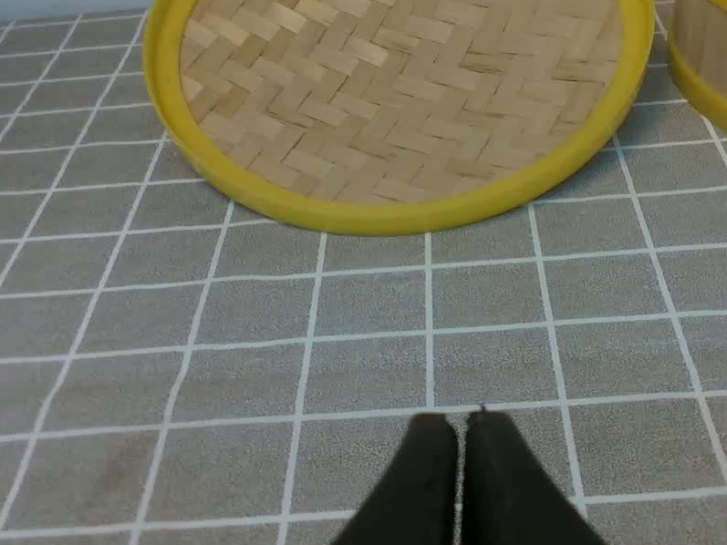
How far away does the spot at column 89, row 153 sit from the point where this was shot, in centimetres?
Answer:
42.8 centimetres or so.
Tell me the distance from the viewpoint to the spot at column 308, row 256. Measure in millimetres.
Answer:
That's 350 millimetres.
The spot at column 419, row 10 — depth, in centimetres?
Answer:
42.1 centimetres from the camera.
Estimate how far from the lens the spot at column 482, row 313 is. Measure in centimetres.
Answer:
Roughly 31.4 centimetres.
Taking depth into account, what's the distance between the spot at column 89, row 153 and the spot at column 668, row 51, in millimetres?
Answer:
Estimated: 301 millimetres.
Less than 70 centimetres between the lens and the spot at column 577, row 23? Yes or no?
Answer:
Yes.
